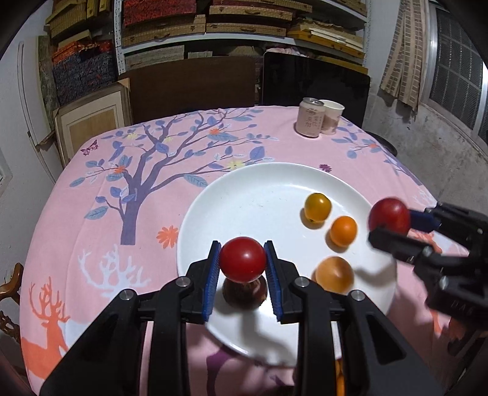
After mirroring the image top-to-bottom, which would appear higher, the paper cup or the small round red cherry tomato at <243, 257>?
The small round red cherry tomato
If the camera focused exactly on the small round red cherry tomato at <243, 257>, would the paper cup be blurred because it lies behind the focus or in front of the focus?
Behind the focus
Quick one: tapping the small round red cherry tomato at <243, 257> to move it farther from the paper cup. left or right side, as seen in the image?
Right
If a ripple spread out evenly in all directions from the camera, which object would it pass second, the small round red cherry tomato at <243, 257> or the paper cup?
The paper cup
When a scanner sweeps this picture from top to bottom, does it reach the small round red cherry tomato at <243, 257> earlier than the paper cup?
No
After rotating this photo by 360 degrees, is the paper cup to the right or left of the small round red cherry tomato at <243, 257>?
Right
